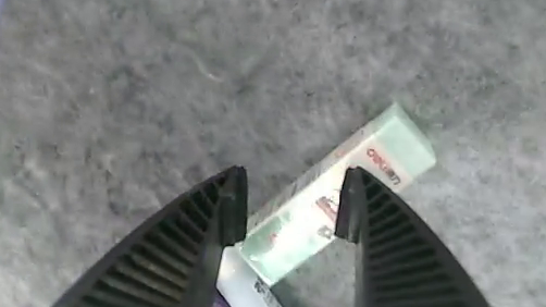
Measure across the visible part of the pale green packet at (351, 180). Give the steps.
Actual size: about 6.2 cm
Edge pixels: (247, 260), (418, 130)
Size in pixels = sqrt((418 - 247)^2 + (260 - 130)^2) = 215 px
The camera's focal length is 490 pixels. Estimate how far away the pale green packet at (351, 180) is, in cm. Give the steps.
Distance from the camera = focal length * actual size / size in pixels = 490 * 6.2 / 215 = 14.1 cm
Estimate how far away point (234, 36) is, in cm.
14.5
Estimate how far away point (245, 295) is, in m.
0.146
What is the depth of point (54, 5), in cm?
15.4
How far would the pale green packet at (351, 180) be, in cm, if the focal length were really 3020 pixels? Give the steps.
Distance from the camera = focal length * actual size / size in pixels = 3020 * 6.2 / 215 = 87.1 cm
